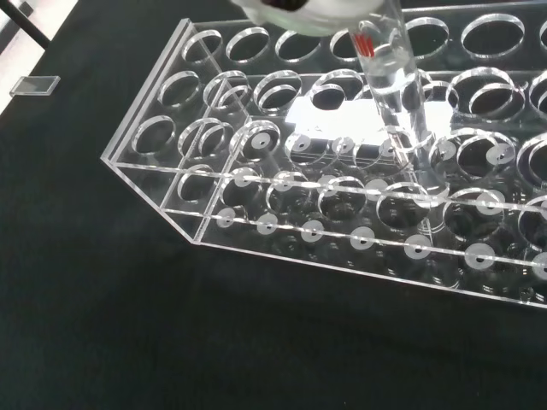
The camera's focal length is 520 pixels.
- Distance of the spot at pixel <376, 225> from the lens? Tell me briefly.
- About 22.8cm from the camera.
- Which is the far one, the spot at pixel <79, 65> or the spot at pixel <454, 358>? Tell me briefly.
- The spot at pixel <79, 65> sits farther back.
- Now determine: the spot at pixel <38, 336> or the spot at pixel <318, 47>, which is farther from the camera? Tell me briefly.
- Farther: the spot at pixel <38, 336>
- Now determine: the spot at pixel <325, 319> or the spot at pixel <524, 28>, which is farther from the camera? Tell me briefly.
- I think the spot at pixel <325, 319>.
